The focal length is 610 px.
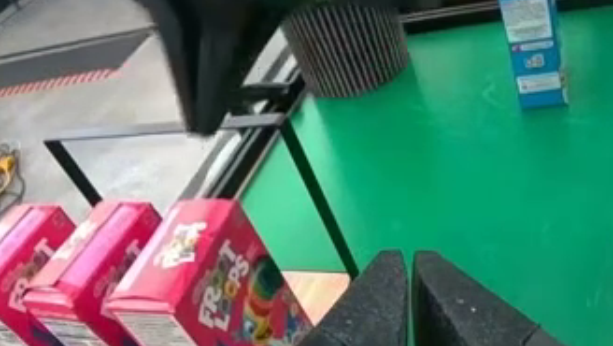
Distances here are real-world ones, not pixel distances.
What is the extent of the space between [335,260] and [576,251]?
188 mm

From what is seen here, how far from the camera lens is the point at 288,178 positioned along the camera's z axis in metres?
0.615

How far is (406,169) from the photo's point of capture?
55.5cm

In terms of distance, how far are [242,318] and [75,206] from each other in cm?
236.5

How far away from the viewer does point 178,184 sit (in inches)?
93.48

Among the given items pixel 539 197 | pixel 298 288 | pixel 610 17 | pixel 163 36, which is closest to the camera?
pixel 163 36

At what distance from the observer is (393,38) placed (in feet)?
2.202

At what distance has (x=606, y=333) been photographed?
359 millimetres

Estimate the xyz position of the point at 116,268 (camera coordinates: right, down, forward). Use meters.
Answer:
(-0.101, 0.051, 0.334)

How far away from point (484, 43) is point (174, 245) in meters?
0.486

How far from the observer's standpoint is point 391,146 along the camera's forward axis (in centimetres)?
58.9

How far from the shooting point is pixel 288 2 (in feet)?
0.785

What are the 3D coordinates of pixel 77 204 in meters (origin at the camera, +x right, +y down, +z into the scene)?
(-0.919, 0.128, 2.519)

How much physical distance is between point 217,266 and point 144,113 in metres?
2.755

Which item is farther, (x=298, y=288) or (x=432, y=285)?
(x=298, y=288)

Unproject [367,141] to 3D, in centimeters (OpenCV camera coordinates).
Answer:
(6.2, -3.2, 61.2)

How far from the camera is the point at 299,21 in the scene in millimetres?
637

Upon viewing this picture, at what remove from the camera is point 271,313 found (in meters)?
0.344

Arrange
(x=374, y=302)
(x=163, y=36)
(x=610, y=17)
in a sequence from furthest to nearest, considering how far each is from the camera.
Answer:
(x=610, y=17)
(x=163, y=36)
(x=374, y=302)

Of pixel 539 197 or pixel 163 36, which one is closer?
pixel 163 36

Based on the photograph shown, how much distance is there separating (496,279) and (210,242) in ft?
0.727

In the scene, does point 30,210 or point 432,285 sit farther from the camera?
point 30,210

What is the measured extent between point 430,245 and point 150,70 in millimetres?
3071
